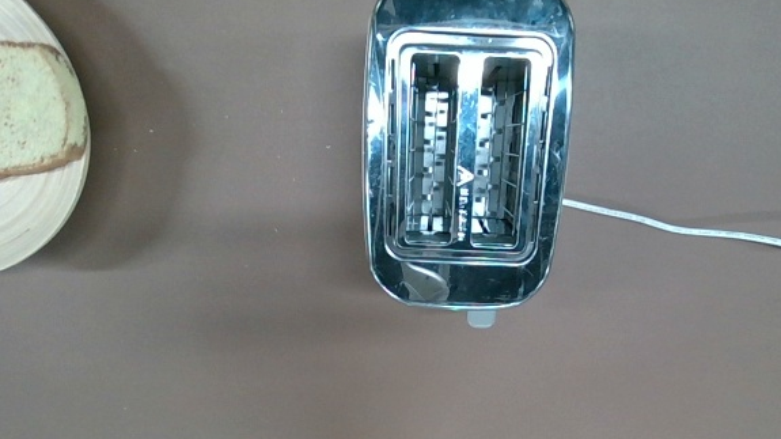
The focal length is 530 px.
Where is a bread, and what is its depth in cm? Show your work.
Position in the image: (44, 114)
Opposite edges: (44, 44), (44, 170)
Span in the image = 170 - 44 = 126 px
Physical span ~ 12.3 cm
Distance = focal length * physical span / span in the image = 530 * 12.3 / 126 = 51.7 cm
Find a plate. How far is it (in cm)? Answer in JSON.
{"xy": [37, 203], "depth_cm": 56.1}
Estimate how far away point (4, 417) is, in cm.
65.7
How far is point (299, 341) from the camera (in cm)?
62.9
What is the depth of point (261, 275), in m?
0.606
